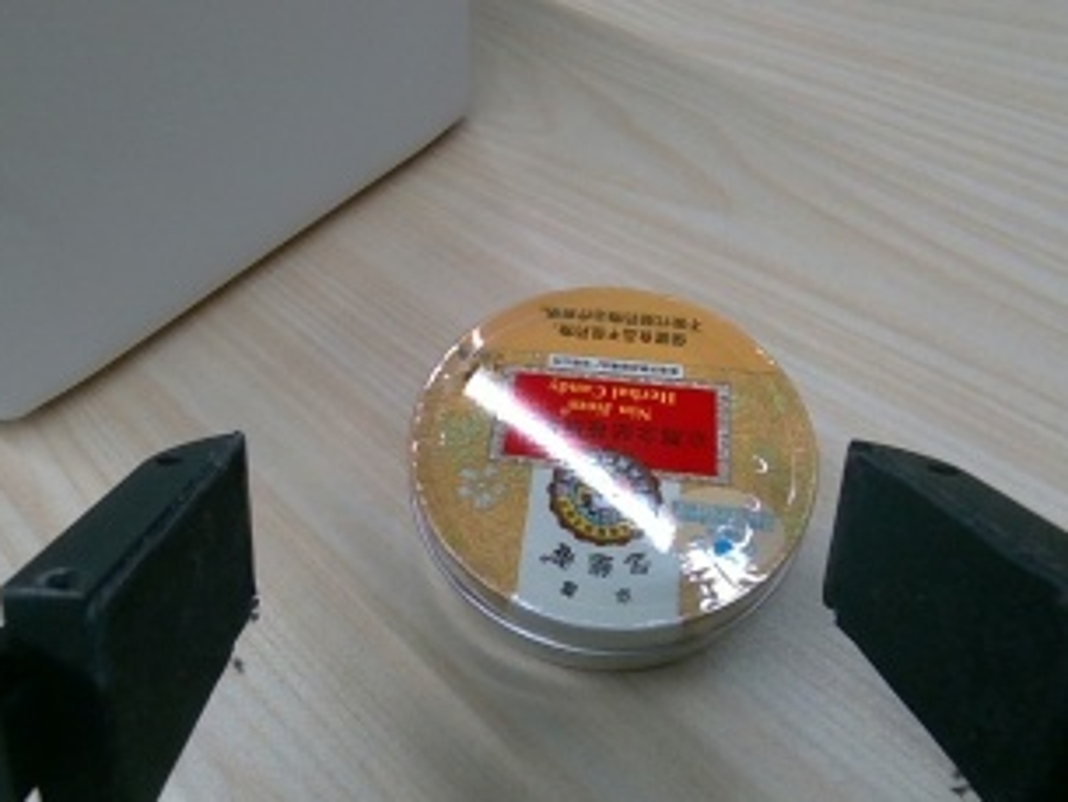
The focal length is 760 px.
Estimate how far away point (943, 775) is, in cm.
12.0
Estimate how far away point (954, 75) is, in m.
0.221
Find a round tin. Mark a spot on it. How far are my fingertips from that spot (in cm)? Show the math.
Where the fingertips would meet: pixel (525, 464), depth ≈ 11.2 cm
Round tin: pixel (611, 460), depth ≈ 12.8 cm
Ahead = object depth - fingertip depth = 12.8 - 11.2 = 1.6 cm
Right of the fingertips ≈ 1.6 cm
Down from the fingertips ≈ 0.0 cm
Distance = √(ahead² + right² + down²) = √(1.6² + 1.6² + 0.0²) = 2.3 cm
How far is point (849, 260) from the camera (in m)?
0.184
